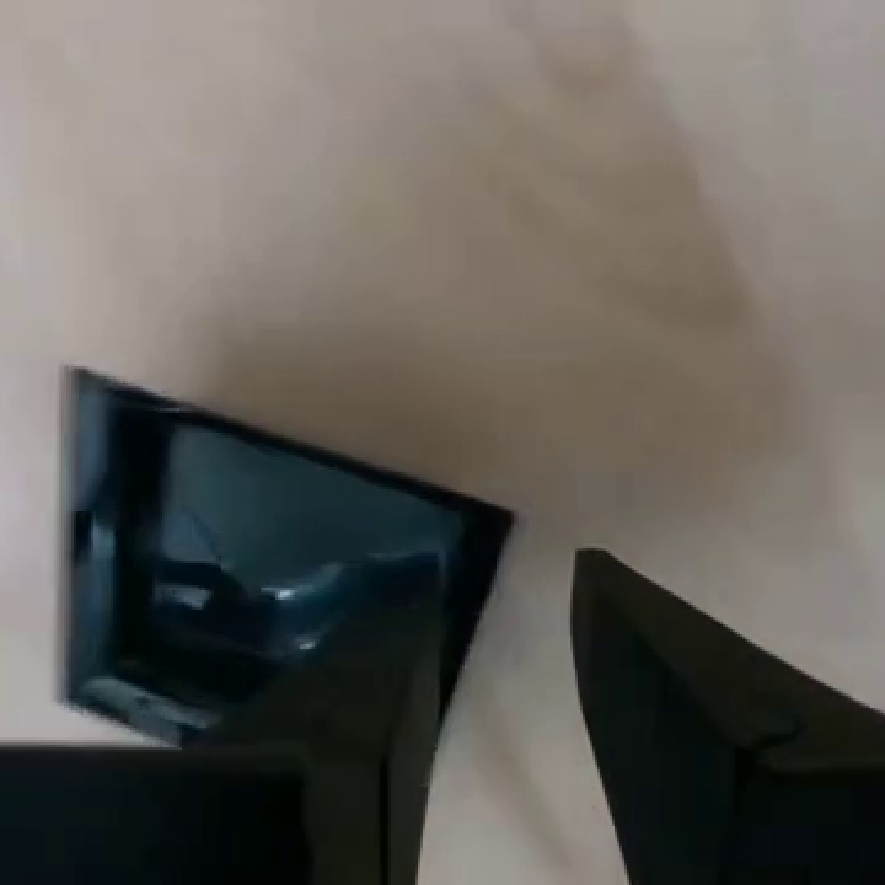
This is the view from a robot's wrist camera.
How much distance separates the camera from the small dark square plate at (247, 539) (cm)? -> 13 centimetres
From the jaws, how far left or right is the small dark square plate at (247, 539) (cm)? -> left 4 centimetres
